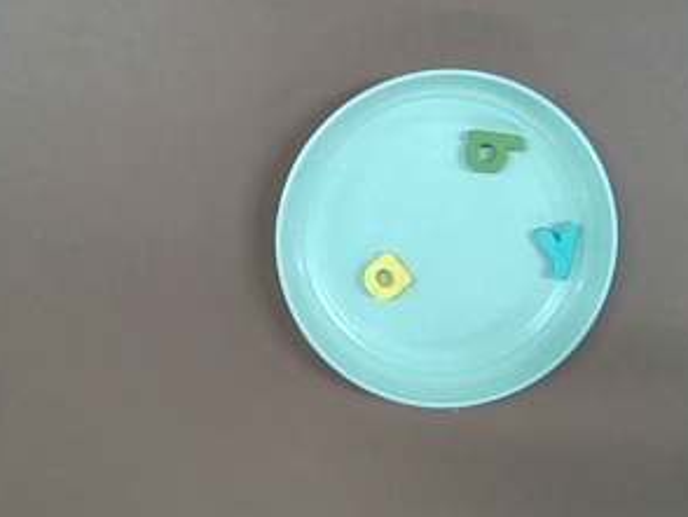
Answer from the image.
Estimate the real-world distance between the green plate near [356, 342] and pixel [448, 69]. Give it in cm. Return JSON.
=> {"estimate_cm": 17.3}
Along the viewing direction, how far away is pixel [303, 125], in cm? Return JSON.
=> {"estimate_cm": 54.1}
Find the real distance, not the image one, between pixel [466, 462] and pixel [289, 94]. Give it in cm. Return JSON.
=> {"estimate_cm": 25.4}
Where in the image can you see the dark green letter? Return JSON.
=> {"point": [490, 153]}
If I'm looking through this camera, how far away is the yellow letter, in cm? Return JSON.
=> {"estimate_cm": 54.8}
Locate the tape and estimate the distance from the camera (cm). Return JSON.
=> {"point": null, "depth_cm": null}
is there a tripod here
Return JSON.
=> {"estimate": false}
